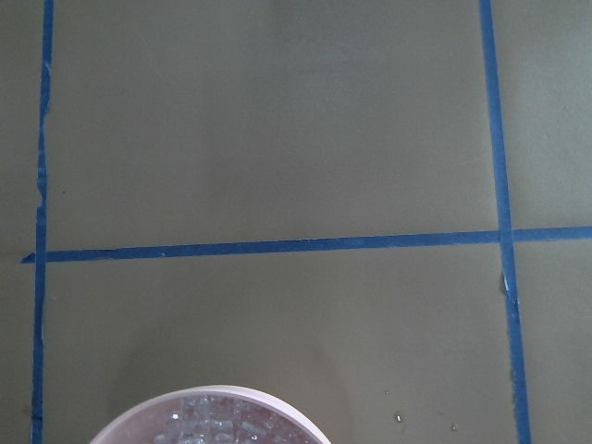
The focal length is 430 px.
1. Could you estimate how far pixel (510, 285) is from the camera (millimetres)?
approx. 349 mm
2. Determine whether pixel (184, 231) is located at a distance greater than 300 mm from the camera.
yes
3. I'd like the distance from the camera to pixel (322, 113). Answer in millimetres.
approx. 376 mm
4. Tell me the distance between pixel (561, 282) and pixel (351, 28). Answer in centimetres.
approx. 27.9 cm
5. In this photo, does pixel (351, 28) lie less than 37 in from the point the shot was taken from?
yes
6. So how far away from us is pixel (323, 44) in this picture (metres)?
approx. 0.381 m
